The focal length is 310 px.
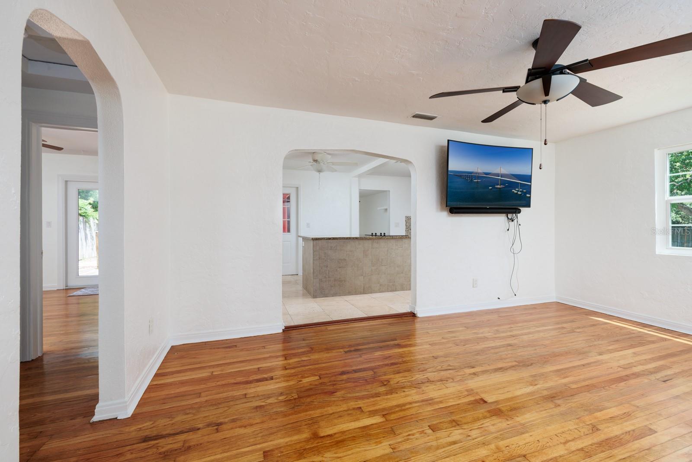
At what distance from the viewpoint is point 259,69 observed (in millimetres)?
2479

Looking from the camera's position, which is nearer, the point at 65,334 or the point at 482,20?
the point at 482,20

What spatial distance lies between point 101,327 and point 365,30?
243 cm

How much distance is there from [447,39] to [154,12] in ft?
6.03

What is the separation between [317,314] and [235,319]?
1.15 metres

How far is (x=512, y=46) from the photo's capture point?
215cm

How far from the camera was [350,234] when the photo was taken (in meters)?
7.29

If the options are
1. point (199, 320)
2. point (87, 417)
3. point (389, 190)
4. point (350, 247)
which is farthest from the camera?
point (389, 190)

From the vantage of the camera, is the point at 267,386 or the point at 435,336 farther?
the point at 435,336

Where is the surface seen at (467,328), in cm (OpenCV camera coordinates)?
(135, 109, 341)

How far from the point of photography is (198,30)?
1986mm

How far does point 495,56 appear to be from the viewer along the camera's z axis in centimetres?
229

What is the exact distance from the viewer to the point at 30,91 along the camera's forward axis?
2762 mm

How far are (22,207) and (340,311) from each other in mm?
3346

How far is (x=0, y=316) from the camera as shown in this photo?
879mm

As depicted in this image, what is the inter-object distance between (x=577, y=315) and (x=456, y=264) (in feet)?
5.36

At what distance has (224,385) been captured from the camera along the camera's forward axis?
2.21 m

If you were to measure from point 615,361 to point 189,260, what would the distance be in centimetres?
390

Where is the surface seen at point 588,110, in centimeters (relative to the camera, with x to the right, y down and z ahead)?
(260, -129, 330)

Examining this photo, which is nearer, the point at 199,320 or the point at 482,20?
the point at 482,20

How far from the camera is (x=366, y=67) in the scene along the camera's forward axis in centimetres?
246

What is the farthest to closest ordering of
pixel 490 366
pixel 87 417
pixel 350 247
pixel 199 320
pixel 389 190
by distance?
pixel 389 190 → pixel 350 247 → pixel 199 320 → pixel 490 366 → pixel 87 417

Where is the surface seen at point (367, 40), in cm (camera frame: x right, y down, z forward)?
(15, -130, 211)
